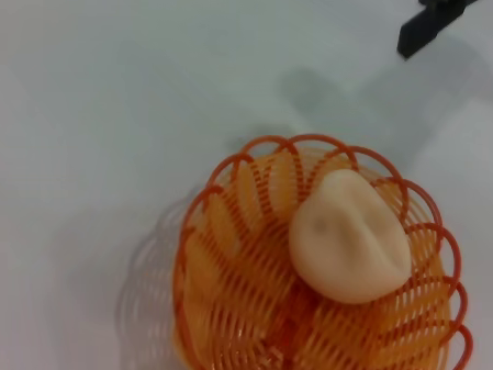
Q1. Could you tell me the width of the pastry @ (347, 238), in mm? Roughly is fine. Tell me briefly.
A1. The pastry @ (347, 238) measures 59mm across.

Q2. Along the viewing direction, how far away is the pastry @ (347, 238), in mm? Roughly is fine. Tell me briefly.
A2. The camera sees the pastry @ (347, 238) at a depth of 322mm.

Q3. How far into the scene is the basket @ (230, 292), counting from the camera, in mm? Roughly is fine. Tell me briefly.
A3. The distance from the camera to the basket @ (230, 292) is 324mm.

